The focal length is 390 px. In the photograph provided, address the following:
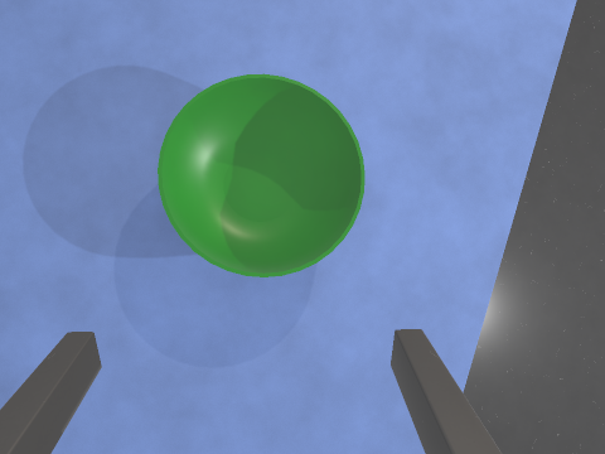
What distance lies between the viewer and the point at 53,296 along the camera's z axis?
0.298 metres

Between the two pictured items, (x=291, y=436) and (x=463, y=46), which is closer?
(x=291, y=436)

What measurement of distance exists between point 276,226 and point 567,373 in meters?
1.343

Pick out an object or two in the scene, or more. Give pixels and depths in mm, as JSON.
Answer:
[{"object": "bowl", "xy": [261, 175], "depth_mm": 336}]

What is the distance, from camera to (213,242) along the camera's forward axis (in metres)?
0.302

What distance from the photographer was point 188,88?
1.108 ft

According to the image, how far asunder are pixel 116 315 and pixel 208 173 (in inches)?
5.49

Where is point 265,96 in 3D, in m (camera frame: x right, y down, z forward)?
(-0.031, -0.107, 0.316)

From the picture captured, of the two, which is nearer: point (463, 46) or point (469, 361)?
point (469, 361)

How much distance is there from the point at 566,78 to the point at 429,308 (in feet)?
4.703

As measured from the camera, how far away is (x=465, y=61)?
390 mm

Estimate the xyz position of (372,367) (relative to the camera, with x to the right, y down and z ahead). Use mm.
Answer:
(59, 121, 338)

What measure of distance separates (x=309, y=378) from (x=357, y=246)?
0.120m

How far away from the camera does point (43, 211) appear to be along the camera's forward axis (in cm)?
30.4

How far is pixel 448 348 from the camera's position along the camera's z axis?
35.2 cm

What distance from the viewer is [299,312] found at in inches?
13.09

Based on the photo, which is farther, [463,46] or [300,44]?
[463,46]

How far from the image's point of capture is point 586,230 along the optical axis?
134.5 centimetres
